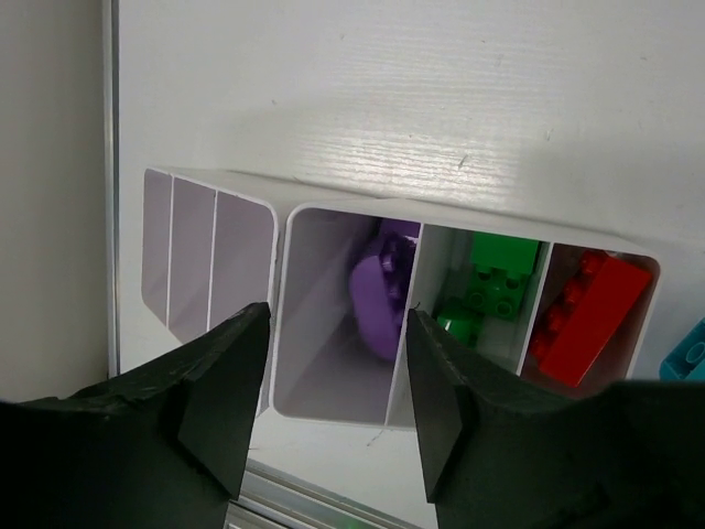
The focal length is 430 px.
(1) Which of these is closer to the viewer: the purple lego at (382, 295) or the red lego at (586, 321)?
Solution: the red lego
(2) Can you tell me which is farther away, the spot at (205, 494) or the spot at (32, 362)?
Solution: the spot at (32, 362)
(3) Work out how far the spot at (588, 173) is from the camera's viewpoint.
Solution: 0.245 meters
